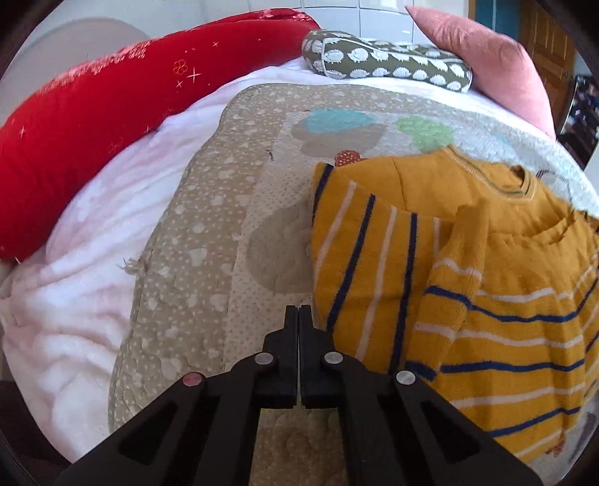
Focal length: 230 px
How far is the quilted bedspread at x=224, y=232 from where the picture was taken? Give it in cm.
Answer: about 18.9 cm
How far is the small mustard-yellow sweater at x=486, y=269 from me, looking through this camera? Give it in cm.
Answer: about 13.1 cm
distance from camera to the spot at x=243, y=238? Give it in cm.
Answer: about 18.5 cm
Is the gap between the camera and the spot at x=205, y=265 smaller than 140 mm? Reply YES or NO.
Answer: NO
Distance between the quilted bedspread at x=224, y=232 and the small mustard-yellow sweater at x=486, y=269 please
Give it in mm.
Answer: about 216 mm
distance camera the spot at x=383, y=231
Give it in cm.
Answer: about 15.6 cm
